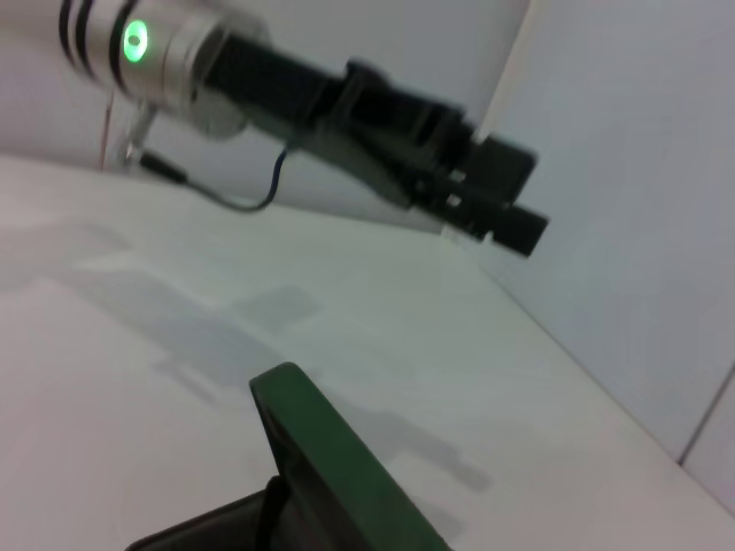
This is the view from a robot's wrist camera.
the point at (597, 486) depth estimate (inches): 17.8
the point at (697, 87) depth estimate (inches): 20.5
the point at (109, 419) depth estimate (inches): 14.1
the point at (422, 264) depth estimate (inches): 27.4
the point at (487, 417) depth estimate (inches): 19.0
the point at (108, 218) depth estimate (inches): 22.1
